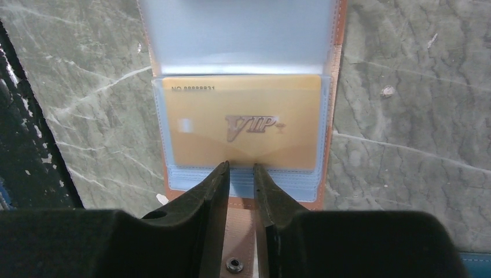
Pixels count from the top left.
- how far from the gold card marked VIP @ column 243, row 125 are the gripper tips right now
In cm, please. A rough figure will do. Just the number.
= 3
